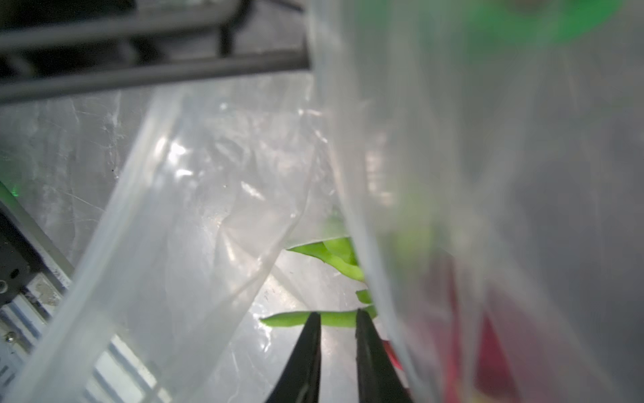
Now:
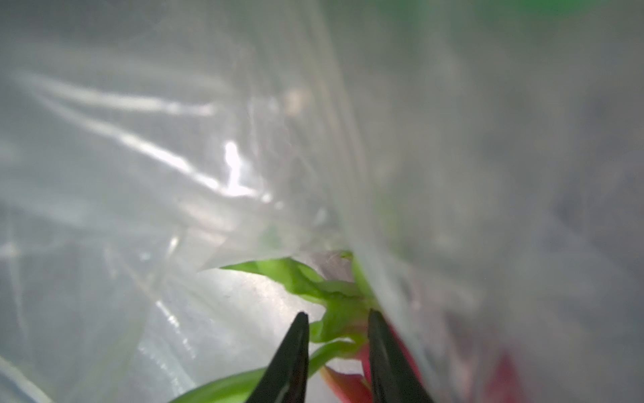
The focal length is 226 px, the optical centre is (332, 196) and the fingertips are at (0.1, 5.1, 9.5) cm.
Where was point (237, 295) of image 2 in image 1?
[298, 271]
